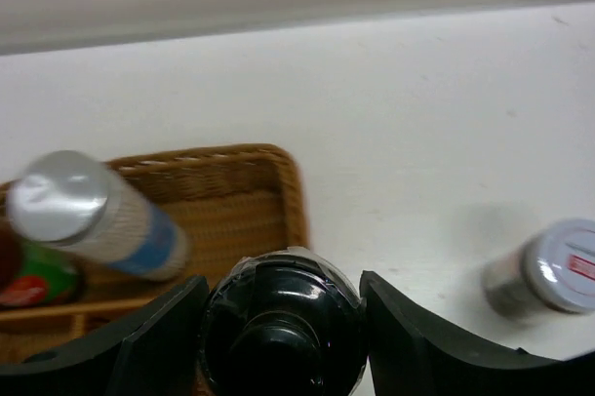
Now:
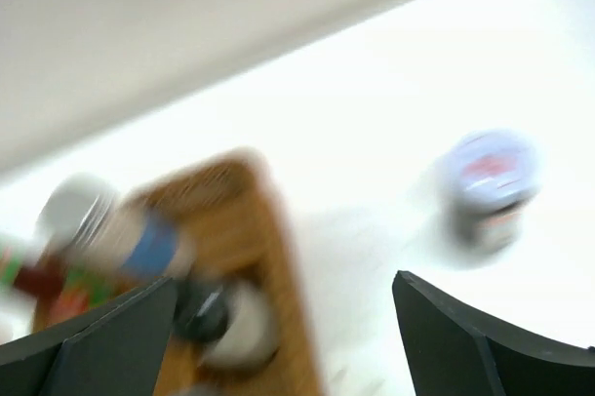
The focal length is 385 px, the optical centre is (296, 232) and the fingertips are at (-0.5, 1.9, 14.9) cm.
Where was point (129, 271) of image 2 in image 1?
[123, 266]
